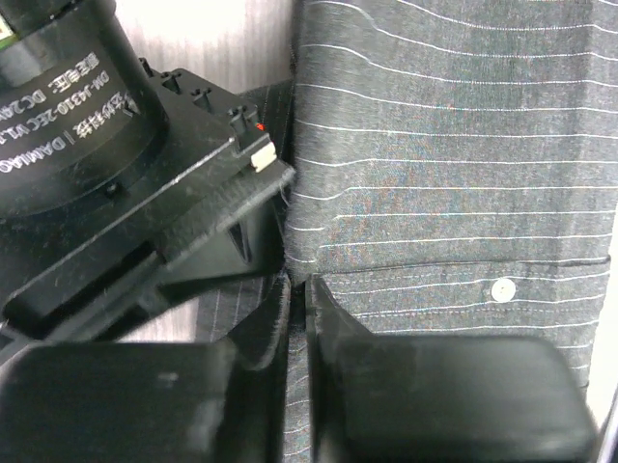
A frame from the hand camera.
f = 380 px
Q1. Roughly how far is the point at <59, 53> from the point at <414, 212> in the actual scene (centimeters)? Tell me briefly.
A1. The distance of the point at <59, 53> from the point at <414, 212> is about 15.9 centimetres.

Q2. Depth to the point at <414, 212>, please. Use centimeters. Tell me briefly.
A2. The point at <414, 212> has a depth from the camera of 19.2 centimetres.

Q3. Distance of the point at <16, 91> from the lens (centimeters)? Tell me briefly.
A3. The camera sees the point at <16, 91> at a depth of 7.1 centimetres.

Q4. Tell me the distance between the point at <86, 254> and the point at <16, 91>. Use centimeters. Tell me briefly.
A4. The 3D distance between the point at <86, 254> and the point at <16, 91> comes to 3.6 centimetres.

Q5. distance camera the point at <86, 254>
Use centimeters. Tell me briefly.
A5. The distance from the camera to the point at <86, 254> is 8.9 centimetres.

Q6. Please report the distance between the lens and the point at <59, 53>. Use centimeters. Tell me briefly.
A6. The point at <59, 53> lies at roughly 7.3 centimetres from the camera.

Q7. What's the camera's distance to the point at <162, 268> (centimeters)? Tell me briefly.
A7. The point at <162, 268> has a depth from the camera of 11.0 centimetres.

